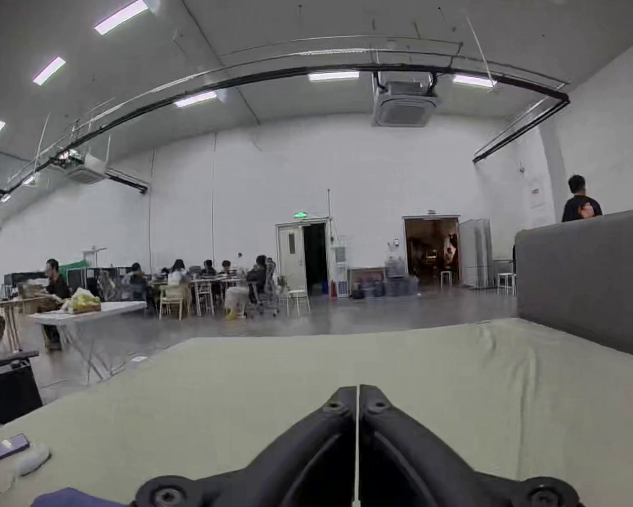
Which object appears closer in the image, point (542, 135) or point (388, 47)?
point (388, 47)

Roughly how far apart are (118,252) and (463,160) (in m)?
11.694

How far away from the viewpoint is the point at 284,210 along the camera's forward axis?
7.454 metres

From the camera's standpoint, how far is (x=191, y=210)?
305.53 inches

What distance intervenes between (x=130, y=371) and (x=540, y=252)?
198.5 cm

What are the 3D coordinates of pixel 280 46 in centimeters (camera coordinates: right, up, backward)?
(-87.1, 414.6, -440.3)

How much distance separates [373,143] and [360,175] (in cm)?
105.9

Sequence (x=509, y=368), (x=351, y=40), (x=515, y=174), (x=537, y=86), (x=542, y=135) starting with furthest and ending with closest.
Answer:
1. (x=515, y=174)
2. (x=542, y=135)
3. (x=351, y=40)
4. (x=537, y=86)
5. (x=509, y=368)

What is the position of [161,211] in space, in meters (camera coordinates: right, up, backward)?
(-5.046, 1.406, -7.882)

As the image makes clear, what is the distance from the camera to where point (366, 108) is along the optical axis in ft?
23.197

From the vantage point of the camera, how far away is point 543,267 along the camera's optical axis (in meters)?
1.005

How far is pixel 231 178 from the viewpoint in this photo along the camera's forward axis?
25.158 feet

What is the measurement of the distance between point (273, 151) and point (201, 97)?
2.658m

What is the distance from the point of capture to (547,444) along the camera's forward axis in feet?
0.961

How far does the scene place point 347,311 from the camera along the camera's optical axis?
5064 millimetres

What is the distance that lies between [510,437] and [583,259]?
2.775ft

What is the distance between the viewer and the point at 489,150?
5.963 meters

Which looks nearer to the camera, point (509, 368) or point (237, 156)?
point (509, 368)

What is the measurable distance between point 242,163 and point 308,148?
6.640 feet

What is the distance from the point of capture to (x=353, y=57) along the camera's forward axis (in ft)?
15.445

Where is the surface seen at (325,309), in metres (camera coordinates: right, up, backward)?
(0.181, -1.133, -5.375)

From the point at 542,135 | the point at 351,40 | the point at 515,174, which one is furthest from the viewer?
the point at 515,174

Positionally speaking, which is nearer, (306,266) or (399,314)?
(399,314)
